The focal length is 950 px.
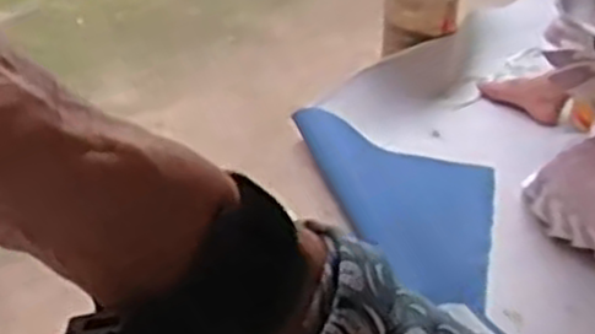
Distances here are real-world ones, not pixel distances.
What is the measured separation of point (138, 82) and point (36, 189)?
1998 millimetres

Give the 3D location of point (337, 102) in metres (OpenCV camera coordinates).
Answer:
(0.091, -0.143, 2.127)

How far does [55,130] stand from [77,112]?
0.039ft

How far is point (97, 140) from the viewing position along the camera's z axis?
23.6 centimetres

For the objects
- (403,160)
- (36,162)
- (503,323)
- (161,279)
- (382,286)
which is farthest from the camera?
(403,160)

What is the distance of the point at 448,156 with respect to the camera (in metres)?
2.029

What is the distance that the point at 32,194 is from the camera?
0.754 feet

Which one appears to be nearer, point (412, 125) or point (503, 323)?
point (503, 323)

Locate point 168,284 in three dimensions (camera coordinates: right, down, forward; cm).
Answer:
(-3.6, 3.3, 26.4)

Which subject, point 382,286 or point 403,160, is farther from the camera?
point 403,160

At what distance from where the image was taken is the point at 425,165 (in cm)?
192.7

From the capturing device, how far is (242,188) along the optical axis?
275 mm

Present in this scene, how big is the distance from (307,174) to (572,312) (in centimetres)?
62.5

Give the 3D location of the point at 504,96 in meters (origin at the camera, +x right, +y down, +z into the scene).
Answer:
(0.507, -0.172, 2.313)

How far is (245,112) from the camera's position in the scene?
2088mm

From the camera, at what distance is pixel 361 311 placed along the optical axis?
0.282 m

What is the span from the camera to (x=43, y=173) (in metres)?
0.227

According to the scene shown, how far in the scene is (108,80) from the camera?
2.193 m

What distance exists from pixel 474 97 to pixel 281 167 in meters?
0.597

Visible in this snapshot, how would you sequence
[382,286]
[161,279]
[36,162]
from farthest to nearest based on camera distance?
[382,286] → [161,279] → [36,162]

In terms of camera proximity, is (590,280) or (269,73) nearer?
(590,280)

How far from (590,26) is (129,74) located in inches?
43.58
